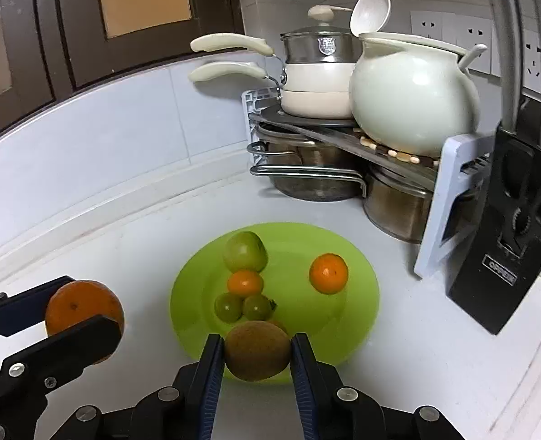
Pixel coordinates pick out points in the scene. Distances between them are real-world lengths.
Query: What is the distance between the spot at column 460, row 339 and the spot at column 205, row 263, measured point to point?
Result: 11.9 inches
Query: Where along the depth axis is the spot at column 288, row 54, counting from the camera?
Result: 15.4 inches
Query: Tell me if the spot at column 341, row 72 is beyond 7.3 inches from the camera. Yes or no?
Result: Yes
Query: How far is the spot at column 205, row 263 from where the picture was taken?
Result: 12.9 inches
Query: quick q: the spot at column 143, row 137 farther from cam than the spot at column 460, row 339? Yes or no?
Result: Yes
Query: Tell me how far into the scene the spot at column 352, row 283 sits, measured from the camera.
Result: 11.1 inches
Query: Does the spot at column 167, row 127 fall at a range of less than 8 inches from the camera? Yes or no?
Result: No
